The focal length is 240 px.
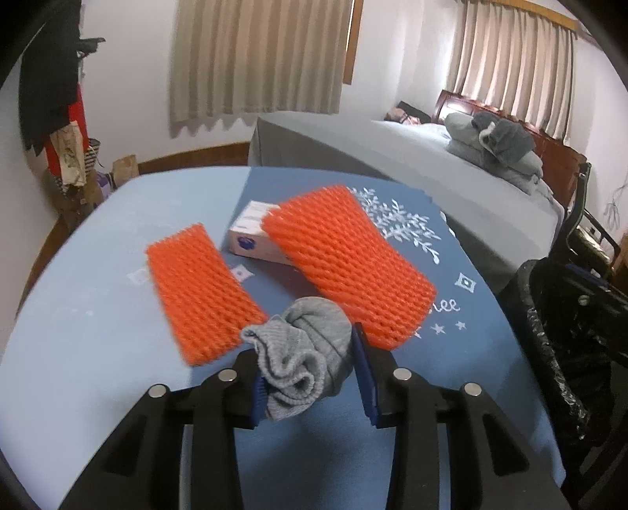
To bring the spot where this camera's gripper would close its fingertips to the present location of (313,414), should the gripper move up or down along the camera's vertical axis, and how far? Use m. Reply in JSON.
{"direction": "down", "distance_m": 0.055}

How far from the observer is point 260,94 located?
5.118ft

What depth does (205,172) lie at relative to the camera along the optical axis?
0.37 meters

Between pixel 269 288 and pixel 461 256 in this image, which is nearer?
pixel 269 288

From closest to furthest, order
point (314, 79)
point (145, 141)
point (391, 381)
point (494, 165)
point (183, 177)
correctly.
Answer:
point (391, 381) < point (183, 177) < point (494, 165) < point (145, 141) < point (314, 79)

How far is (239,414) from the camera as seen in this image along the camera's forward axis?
0.06 metres

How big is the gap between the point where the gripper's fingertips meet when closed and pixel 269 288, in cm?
8.2

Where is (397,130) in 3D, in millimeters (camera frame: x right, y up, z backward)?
(581, 959, -1422)

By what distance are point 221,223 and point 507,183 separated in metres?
1.53

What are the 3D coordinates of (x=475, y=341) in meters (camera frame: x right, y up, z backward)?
(0.148, -0.068, -0.176)

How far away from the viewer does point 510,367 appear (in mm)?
153

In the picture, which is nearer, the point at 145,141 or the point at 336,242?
the point at 336,242

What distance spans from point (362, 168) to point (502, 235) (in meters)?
0.50

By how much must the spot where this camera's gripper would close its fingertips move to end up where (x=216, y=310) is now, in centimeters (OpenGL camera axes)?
(-7.1, 0.3, -3.3)

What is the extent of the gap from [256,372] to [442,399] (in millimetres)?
66

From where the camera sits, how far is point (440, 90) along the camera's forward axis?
1.93 meters

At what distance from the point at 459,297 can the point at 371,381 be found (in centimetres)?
19.3

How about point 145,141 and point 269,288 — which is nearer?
point 269,288

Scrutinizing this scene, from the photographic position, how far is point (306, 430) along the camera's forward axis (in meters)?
0.12

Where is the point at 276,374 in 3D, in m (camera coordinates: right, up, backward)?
(-0.014, -0.039, -0.081)

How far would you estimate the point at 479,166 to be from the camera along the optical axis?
46.03 inches

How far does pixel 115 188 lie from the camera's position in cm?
133.7

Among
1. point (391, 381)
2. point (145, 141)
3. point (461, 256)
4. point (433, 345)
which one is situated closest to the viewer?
point (391, 381)

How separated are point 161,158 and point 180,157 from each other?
16.7cm

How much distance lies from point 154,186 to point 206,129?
1.73m

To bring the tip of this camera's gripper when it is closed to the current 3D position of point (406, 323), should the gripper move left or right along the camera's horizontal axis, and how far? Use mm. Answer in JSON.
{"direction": "right", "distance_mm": 67}

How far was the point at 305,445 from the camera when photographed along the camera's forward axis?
0.11m
